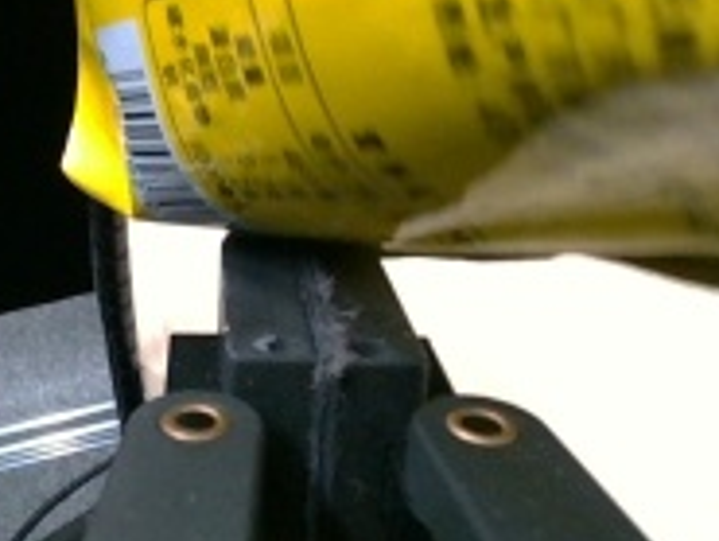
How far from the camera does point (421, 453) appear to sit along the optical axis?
7.4 cm

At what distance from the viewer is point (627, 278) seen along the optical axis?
0.993 feet

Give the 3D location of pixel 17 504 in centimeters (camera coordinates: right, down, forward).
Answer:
(-44.1, 30.4, 105.1)

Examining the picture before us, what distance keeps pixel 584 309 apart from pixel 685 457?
64mm

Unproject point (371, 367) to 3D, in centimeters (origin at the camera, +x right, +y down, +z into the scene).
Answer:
(0.1, 0.9, 8.1)

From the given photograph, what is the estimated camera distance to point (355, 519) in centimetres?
8.5

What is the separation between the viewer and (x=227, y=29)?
0.101 meters

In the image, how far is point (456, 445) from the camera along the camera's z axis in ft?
0.240

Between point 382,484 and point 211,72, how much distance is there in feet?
0.179

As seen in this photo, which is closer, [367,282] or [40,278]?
[367,282]

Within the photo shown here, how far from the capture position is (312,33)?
9.5cm

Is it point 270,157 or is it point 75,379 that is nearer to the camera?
point 270,157

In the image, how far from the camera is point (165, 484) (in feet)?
0.211

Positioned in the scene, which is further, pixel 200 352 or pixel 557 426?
pixel 557 426

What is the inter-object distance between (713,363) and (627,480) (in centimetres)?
5.4

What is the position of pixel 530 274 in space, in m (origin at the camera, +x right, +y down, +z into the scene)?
(0.057, 0.001, 0.309)

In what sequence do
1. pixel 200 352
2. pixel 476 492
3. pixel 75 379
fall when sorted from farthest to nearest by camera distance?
pixel 75 379, pixel 200 352, pixel 476 492

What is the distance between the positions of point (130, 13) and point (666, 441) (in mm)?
201

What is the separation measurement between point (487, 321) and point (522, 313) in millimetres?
12

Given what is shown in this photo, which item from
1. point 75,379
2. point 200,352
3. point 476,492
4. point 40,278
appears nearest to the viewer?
point 476,492

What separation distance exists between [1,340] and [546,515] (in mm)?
1393

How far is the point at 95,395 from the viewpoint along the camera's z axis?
1.212m

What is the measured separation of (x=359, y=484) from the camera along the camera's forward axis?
0.084 m
